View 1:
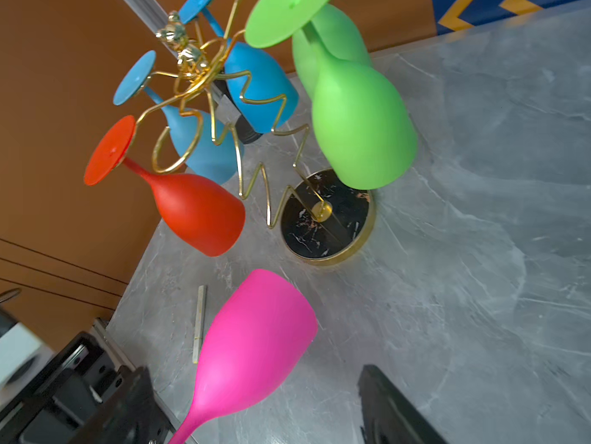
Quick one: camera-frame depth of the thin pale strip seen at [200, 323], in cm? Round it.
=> 51
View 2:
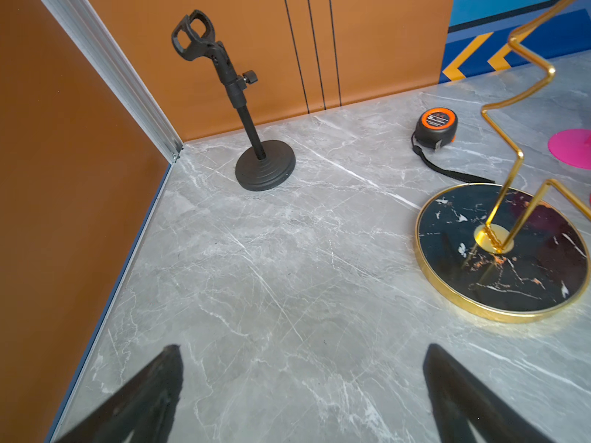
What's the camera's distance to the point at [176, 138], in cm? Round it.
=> 61
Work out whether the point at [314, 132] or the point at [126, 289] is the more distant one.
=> point at [314, 132]
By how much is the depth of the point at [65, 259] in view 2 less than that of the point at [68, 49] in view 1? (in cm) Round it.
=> 21
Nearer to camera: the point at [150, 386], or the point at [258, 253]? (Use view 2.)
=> point at [150, 386]
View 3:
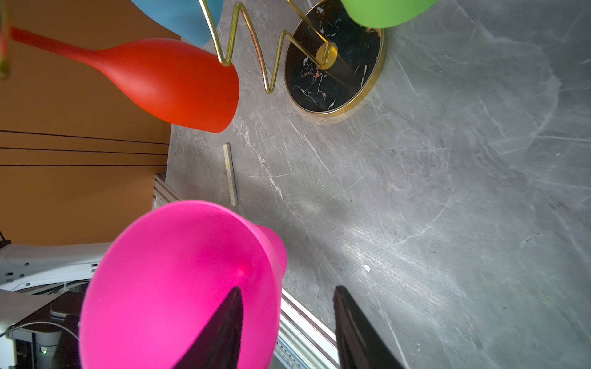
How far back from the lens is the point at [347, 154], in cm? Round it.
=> 31
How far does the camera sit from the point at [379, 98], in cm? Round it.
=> 28
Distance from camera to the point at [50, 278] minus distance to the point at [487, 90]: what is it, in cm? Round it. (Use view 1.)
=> 17
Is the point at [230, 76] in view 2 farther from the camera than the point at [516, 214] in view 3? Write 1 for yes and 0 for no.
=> 1
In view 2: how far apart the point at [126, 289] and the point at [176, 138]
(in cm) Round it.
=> 36
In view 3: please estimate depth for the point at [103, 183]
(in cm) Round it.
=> 61
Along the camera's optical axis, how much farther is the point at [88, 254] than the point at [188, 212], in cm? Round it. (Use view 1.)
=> 36
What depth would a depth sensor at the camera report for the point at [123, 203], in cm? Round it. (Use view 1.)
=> 72
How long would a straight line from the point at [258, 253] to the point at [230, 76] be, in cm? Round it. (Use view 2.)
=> 23
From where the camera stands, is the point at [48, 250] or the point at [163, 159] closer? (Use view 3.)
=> point at [48, 250]
